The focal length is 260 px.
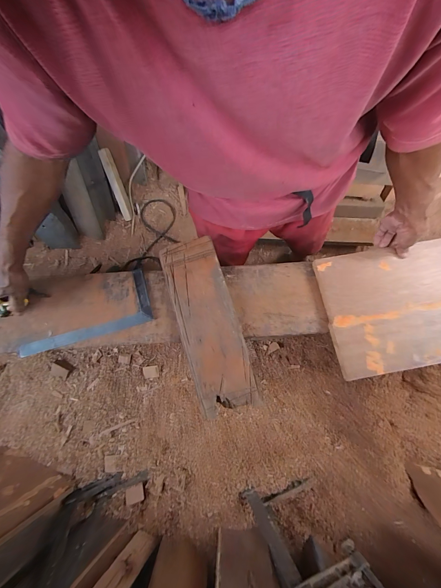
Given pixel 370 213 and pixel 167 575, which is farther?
pixel 370 213

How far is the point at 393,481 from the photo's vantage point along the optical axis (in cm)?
61.8

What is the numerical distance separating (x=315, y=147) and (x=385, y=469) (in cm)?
73.0

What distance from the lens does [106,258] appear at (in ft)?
4.41

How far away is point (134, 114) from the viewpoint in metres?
0.25

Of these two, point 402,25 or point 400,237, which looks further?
point 400,237

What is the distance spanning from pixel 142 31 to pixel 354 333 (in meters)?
0.60

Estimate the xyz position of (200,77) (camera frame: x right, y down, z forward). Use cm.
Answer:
(-1.7, -18.0, 22.1)

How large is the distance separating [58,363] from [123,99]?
819 millimetres

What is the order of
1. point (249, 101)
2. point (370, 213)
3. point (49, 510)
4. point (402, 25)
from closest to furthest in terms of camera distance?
point (402, 25) → point (249, 101) → point (49, 510) → point (370, 213)

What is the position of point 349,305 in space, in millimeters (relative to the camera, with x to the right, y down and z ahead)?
(291, 27, 601)

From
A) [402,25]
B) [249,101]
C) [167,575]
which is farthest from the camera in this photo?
[167,575]

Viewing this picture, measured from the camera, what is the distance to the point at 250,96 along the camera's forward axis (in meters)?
0.23

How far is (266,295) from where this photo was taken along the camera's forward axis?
0.63 metres

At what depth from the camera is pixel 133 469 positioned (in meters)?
0.74

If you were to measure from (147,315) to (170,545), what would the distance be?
57.4 cm

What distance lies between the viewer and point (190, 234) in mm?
1386

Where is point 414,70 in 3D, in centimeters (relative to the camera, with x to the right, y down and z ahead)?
(16.8, -19.2, 23.3)

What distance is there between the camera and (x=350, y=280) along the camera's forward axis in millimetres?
617

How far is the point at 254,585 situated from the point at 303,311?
56.6 centimetres

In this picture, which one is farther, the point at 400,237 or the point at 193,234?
the point at 193,234

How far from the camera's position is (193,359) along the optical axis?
0.56 meters

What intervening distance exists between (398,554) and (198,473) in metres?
0.47
